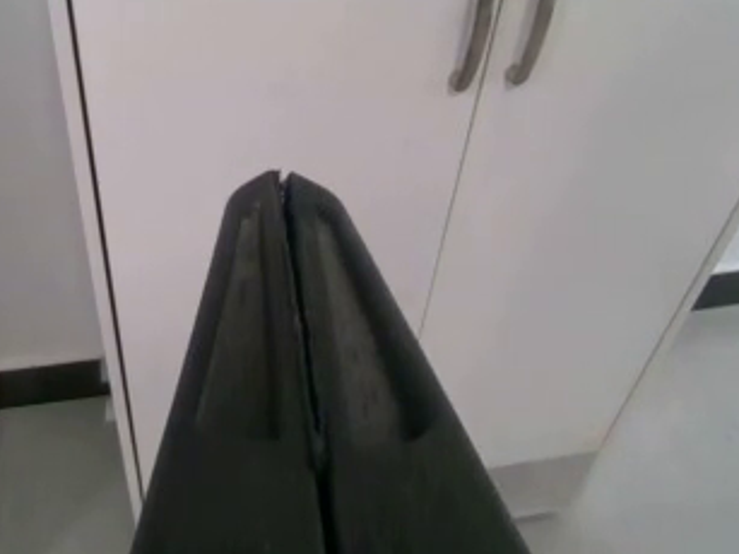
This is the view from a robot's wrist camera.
* **larger camera distance point [347, 126] or point [30, 507]:** Point [30, 507]
* **straight-line distance point [30, 507] to point [723, 376]:** 0.840 metres
* **farthest of point [595, 364] and point [723, 376]:** Point [723, 376]
* **viewer distance to point [696, 543]:** 0.918 metres
